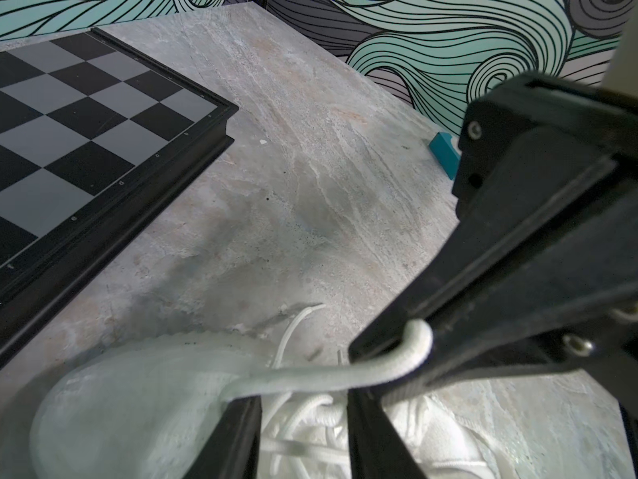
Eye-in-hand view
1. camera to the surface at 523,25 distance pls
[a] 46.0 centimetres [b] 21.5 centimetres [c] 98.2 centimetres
[a]
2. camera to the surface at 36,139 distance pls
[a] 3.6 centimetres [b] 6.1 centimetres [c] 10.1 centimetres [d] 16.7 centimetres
[d]
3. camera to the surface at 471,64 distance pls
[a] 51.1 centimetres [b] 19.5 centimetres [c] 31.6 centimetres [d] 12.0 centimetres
[a]
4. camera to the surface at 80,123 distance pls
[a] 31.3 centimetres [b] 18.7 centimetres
[b]
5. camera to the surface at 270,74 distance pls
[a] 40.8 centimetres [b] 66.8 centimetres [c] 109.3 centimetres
[a]
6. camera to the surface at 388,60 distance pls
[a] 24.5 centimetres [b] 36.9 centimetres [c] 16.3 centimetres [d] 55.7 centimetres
[d]
